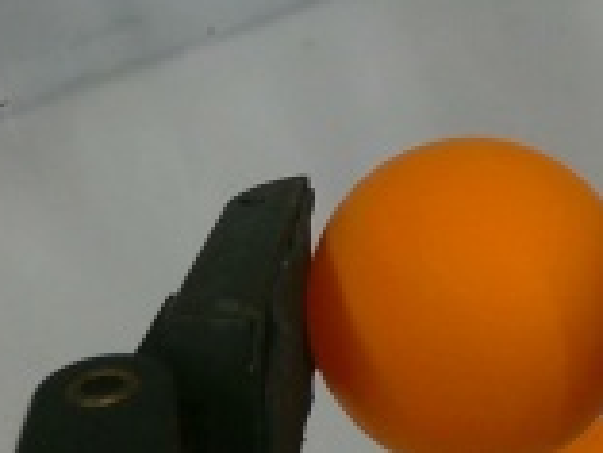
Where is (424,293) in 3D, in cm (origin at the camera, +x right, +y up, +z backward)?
(1.2, -0.6, -8.0)

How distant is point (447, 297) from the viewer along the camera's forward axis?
79mm

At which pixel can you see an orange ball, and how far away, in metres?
(474, 301), 0.078 metres

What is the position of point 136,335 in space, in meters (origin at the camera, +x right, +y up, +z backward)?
(-0.045, -0.030, -0.240)

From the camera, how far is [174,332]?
7.2cm

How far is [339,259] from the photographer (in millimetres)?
87

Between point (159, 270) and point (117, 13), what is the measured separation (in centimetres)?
8.1

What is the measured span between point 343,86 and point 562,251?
0.594 feet

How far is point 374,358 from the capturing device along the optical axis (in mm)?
83

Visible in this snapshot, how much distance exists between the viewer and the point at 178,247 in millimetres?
245

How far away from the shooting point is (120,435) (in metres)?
0.064

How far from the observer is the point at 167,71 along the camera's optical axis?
25.6 cm

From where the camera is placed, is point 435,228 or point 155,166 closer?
point 435,228

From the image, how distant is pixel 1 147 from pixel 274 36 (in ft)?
0.281

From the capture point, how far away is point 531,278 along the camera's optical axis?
0.258 ft

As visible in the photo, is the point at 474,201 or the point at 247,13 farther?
the point at 247,13

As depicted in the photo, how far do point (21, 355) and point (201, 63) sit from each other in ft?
0.320
